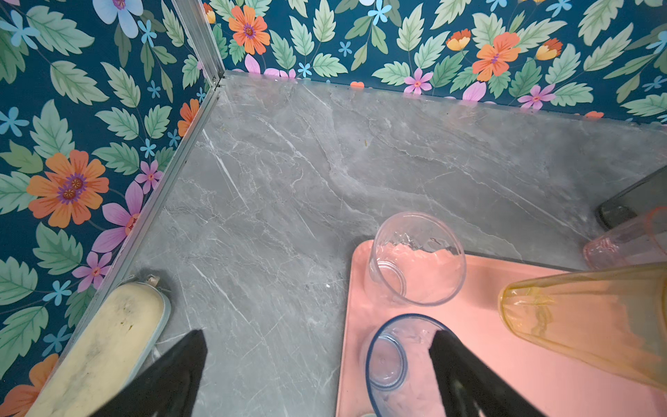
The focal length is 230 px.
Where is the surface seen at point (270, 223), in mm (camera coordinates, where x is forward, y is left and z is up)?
(385, 86, -21)

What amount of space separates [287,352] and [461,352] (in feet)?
0.916

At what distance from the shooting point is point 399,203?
40.0 centimetres

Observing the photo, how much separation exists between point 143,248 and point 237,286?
16.4cm

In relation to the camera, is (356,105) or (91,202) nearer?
(91,202)

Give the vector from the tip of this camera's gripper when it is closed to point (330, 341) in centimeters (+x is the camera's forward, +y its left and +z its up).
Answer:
(21.5, -1.1, -11.3)

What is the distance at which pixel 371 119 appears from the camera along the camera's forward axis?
48.4cm

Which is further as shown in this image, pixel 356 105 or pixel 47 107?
pixel 356 105

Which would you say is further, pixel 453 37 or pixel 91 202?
pixel 453 37

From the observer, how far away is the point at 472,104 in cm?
50.1

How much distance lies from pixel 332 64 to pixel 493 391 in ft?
1.889

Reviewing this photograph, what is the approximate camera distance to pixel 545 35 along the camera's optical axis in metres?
0.409

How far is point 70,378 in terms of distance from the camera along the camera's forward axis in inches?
10.06

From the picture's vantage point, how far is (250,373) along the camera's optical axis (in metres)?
0.296

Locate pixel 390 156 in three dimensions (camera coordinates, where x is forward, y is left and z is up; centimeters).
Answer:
(44.2, -12.8, 9.4)

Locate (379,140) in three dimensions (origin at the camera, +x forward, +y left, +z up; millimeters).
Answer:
(460, -113, 128)

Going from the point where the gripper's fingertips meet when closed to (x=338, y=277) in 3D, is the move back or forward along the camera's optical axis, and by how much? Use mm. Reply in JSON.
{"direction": "forward", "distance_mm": 250}

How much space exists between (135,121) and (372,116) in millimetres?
439

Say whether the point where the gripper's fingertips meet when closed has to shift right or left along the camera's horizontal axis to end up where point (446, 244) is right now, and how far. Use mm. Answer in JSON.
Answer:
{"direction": "right", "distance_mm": 120}

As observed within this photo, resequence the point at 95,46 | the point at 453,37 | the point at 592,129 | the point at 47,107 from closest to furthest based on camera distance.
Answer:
the point at 47,107
the point at 95,46
the point at 453,37
the point at 592,129

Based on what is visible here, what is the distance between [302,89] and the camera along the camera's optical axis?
521mm

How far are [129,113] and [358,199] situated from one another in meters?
0.409

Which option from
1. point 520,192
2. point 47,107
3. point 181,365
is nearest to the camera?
point 181,365

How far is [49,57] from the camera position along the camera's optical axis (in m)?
0.287

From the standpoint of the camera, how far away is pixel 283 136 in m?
0.465

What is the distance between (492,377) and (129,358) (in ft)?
1.199

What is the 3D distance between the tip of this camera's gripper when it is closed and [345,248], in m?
0.272
